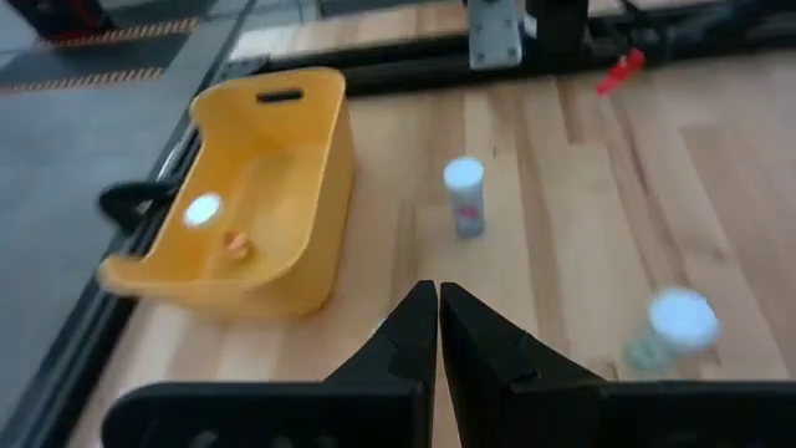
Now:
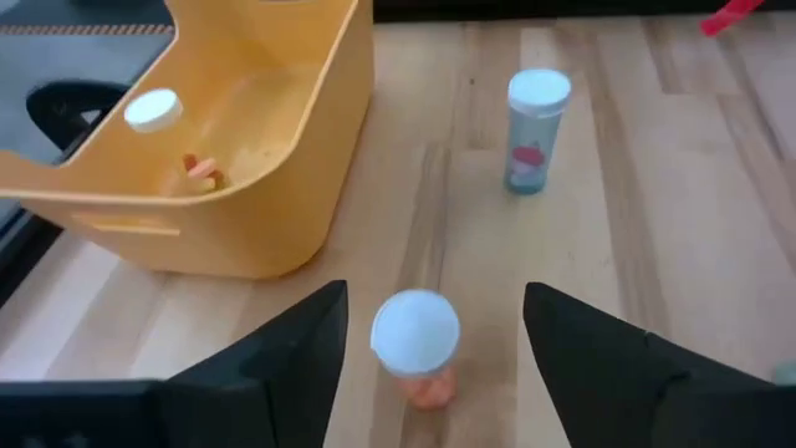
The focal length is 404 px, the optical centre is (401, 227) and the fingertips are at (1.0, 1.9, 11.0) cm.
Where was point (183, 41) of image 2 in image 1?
[209, 146]
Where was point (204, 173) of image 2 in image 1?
[239, 245]
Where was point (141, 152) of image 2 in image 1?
[192, 237]
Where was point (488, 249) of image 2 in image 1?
[447, 279]
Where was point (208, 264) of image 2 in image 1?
[257, 315]
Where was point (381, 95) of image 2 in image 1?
[361, 164]
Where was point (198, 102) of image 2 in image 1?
[224, 187]
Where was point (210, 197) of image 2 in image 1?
[264, 282]
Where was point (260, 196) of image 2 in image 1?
[292, 275]
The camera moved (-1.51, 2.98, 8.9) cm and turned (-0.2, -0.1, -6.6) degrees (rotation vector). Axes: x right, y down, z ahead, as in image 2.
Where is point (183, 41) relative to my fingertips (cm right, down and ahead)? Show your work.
Match in image 1: (209, 146)
Lens distortion: small
With the camera's turn undone = (209, 146) rotated by (0.2, 0.1, 6.6) degrees = (220, 123)
Shift in y = 123 - 41 = 82 px
Pixels from centre = 123 - 227 = -104 px
Depth = (focal length * move down - pixels from centre * move ahead) / shift = (404 * 2.98 - (-104) * 8.9) / 82 = (1203.92 - (-925.6)) / 82 = 2129.52 / 82 = 26.0 cm
Right of the camera ≈ -14.2 cm
Down from the camera ≈ -12.1 cm
Offset = (right, down, depth) - fingertips = (-14.2, -12.1, 26.0) - (1.0, 1.9, 11.0) = (-15.2, -14.0, 15.0) cm
Between the fingers? no
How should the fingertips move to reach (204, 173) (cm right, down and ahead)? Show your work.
Match in image 1: (239, 245)
Lens distortion: small
With the camera's turn undone = (239, 245) rotated by (0.2, 0.1, 6.6) degrees = (239, 225)
Shift in y = 225 - 173 = 52 px
Pixels from centre = 225 - 227 = -2 px
Depth = (focal length * move down - pixels from centre * move ahead) / shift = (404 * 2.98 - (-2) * 8.9) / 52 = (1203.92 - (-17.8)) / 52 = 1221.72 / 52 = 23.5 cm
Right of the camera = (x - centre x) * depth / focal length = (204 - 401) * 23.5 / 404 = -11.5 cm
Down from the camera = (y - centre y) * depth / focal length = (173 - 227) * 23.5 / 404 = -3.1 cm
Offset = (right, down, depth) - fingertips = (-11.5, -3.1, 23.5) - (1.0, 1.9, 11.0) = (-12.5, -5.0, 12.5) cm
Between the fingers? no
